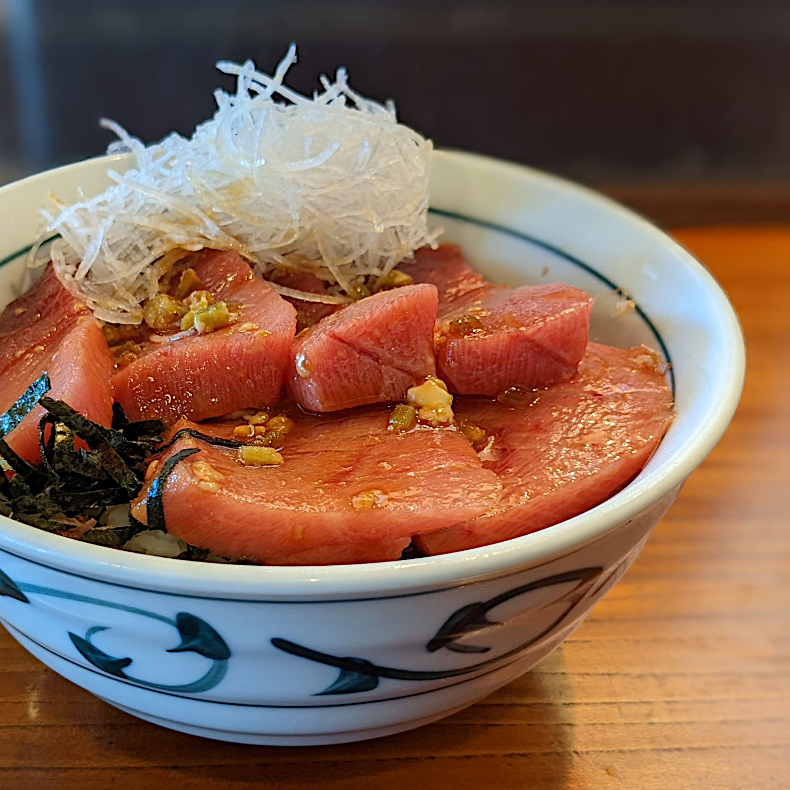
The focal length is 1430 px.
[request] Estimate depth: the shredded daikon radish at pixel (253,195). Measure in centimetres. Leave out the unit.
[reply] 30.6
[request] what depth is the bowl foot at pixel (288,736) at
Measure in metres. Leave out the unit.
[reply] 0.255
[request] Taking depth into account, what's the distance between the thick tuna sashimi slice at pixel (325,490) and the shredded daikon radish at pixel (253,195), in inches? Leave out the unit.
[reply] 3.2
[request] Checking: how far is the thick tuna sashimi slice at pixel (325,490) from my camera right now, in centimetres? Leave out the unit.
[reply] 25.3
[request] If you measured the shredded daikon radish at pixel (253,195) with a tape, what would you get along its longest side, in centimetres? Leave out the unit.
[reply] 8.9
